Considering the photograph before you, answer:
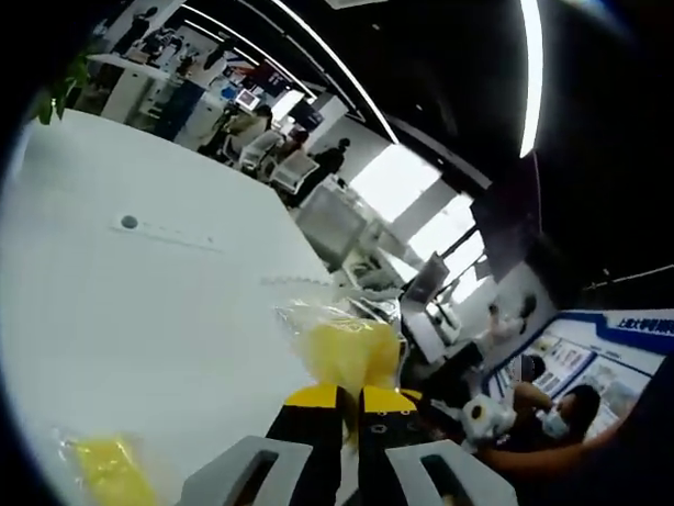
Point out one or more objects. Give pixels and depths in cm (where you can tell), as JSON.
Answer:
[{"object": "white table", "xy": [142, 307]}, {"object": "bagged yellow silicone block", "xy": [347, 351], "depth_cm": 10.9}]

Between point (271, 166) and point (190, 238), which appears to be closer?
point (190, 238)

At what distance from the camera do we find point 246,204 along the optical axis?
2.513ft

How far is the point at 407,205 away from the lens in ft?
14.965

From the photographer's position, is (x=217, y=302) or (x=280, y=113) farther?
(x=280, y=113)

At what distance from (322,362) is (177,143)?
3.170 meters

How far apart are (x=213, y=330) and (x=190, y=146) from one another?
2.962 meters

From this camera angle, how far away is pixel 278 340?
16.85 inches

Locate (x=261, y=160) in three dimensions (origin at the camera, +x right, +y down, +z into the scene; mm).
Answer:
(-969, -1192, 2706)

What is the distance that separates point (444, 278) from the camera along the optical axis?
0.958 meters

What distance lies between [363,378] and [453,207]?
15.388 ft

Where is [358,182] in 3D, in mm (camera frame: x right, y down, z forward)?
(475, -1622, 5165)

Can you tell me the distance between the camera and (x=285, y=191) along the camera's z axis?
3072 mm

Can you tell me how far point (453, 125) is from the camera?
2.794 meters

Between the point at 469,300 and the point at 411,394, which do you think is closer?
the point at 411,394

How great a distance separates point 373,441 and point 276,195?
3.745 ft

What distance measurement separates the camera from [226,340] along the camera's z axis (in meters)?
0.336

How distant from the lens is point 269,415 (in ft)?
0.922
